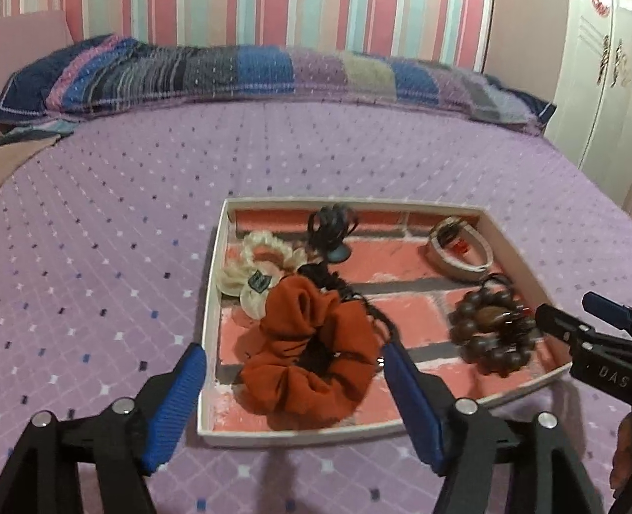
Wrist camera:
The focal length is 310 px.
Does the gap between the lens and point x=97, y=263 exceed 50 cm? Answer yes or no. No
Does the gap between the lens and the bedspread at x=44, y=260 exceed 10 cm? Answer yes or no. Yes
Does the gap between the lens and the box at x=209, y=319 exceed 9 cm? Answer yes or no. Yes
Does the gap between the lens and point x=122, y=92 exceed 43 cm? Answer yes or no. Yes
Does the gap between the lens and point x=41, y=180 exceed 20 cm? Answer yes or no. Yes
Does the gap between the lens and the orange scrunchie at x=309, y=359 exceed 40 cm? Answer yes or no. No
